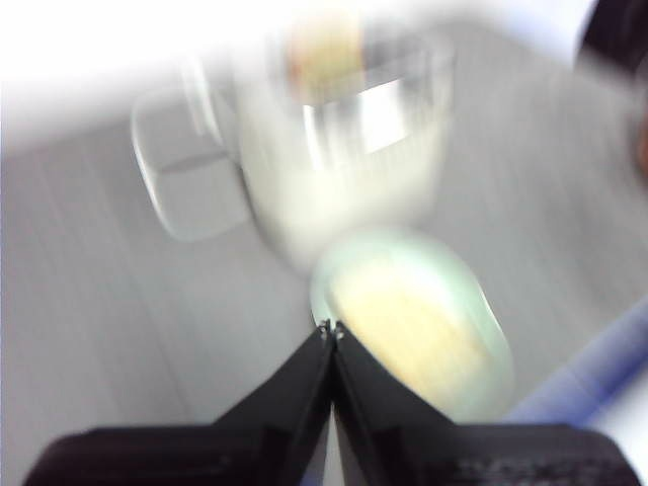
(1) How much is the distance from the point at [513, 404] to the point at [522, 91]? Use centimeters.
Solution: 63.7
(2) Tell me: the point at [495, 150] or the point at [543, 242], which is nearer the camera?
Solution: point at [543, 242]
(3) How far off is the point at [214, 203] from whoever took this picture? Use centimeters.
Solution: 65.9
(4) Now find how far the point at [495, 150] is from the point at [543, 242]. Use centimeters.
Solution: 20.2
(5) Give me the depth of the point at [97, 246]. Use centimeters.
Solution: 59.7
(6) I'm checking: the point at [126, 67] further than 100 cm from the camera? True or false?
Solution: False
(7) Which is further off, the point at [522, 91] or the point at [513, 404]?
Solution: point at [522, 91]
